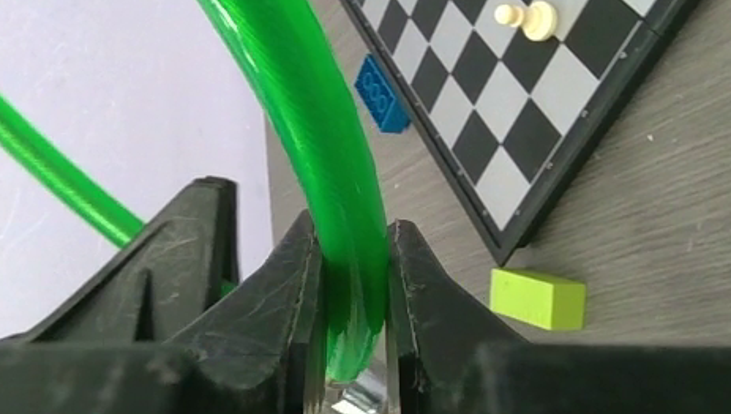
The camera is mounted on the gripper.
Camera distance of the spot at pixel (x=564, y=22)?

0.352 m or so.

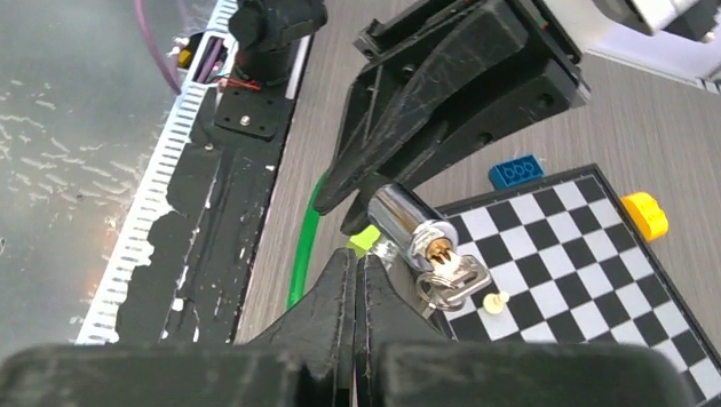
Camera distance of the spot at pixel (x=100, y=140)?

0.524 m or so.

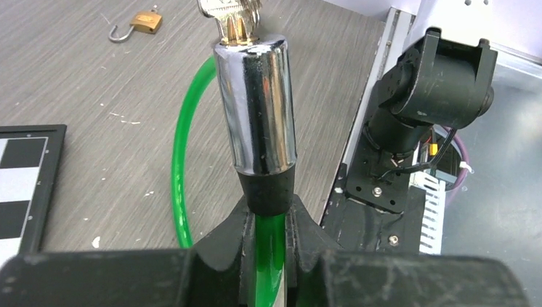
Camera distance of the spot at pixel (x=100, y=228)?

0.301 m or so.

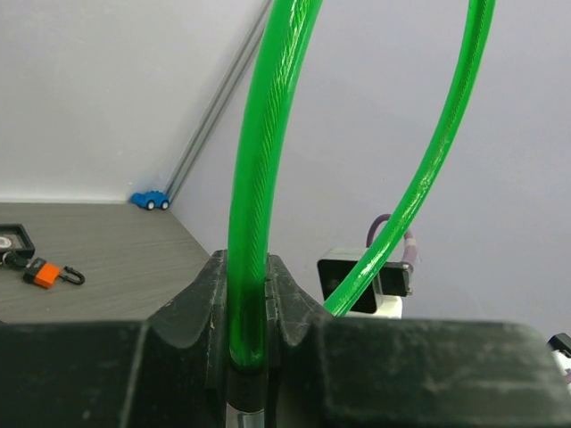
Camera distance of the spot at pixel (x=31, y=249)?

0.595 m or so.

